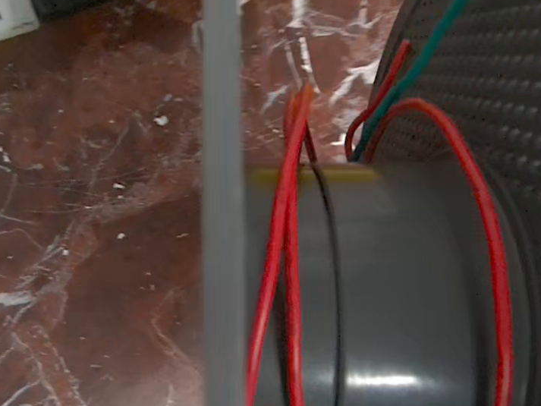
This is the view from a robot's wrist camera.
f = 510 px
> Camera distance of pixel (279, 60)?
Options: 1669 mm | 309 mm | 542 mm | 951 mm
309 mm
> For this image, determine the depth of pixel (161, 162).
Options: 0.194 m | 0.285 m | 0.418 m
0.285 m
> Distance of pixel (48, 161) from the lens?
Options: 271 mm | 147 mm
271 mm
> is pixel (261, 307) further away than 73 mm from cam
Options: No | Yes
Yes
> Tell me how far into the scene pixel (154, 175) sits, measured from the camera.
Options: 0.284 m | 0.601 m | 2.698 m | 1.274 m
0.284 m
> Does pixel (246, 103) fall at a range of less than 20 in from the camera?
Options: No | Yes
Yes
